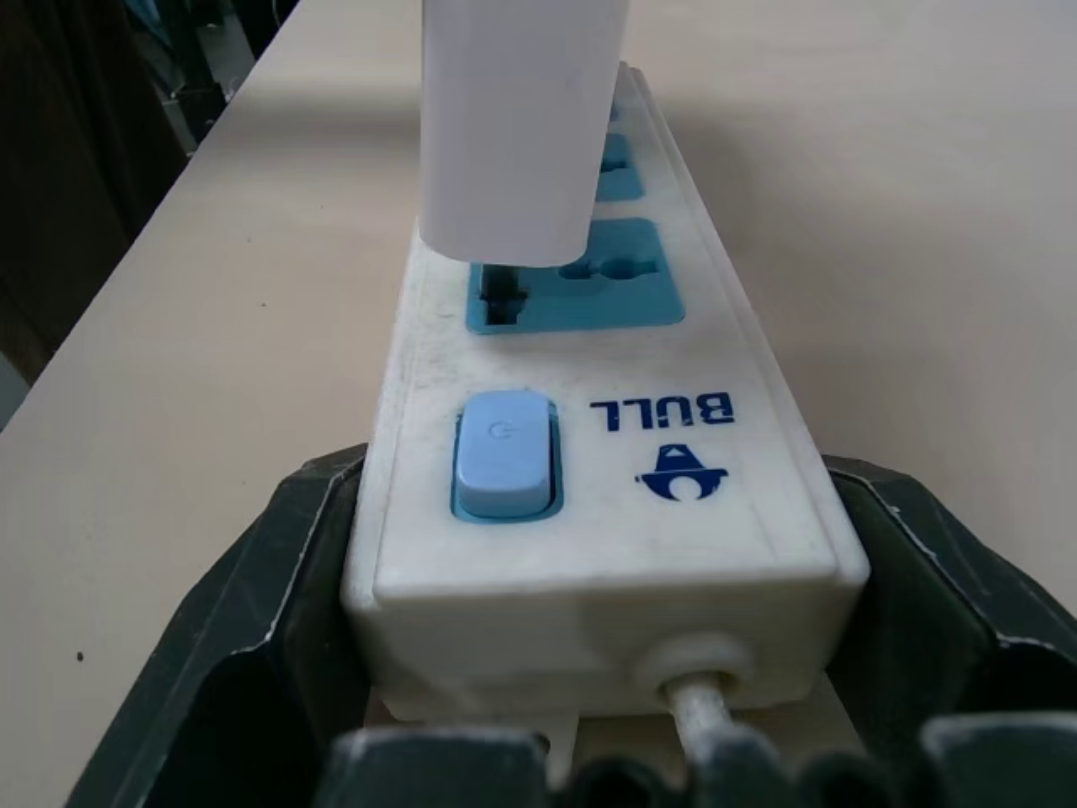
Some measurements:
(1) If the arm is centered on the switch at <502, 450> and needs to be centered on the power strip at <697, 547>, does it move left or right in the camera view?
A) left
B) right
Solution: B
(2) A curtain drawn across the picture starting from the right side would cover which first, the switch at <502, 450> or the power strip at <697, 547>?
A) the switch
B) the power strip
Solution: B
